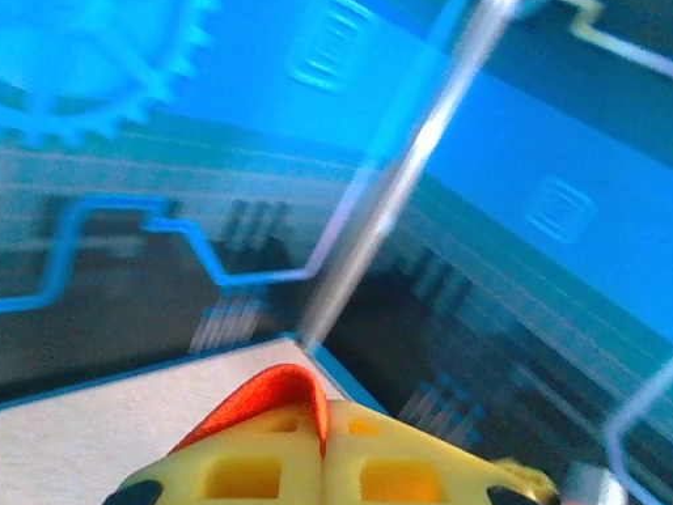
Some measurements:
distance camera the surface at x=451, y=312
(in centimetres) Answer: 88.7cm from the camera.
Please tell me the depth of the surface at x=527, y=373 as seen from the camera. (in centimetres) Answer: 81.3cm or so.
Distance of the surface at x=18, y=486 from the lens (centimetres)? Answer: The depth is 54.0cm.
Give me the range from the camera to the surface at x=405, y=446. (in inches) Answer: Somewhere near 2.9in.
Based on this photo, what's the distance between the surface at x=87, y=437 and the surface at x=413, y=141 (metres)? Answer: Around 0.661m, point to point.
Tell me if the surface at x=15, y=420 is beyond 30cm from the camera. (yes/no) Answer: yes
